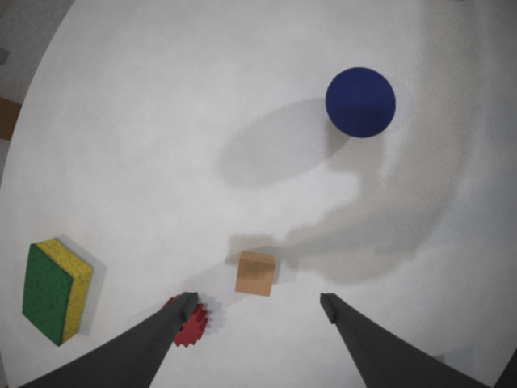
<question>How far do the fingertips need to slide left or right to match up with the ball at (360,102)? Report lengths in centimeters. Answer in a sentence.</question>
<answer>The arm's lateral step to align the jaws with the ball at (360,102) is 6.9 cm to the right.</answer>
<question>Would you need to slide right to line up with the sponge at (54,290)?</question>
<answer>No</answer>
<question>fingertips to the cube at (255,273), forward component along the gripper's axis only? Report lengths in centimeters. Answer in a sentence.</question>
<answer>The remaining forward travel before the fingers are even with the cube at (255,273) is 4.2 cm.</answer>
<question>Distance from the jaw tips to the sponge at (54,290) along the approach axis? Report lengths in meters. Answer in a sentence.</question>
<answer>The forward offset of the sponge at (54,290) from the gripper's fingertips along the approach axis is 0.034 m.</answer>
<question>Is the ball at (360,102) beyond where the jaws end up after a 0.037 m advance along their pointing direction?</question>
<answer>No</answer>
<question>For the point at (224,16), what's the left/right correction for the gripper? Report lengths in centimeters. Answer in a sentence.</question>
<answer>I need to move sideways to line up with the point at (224,16), and the move is 3.4 cm to the left.</answer>
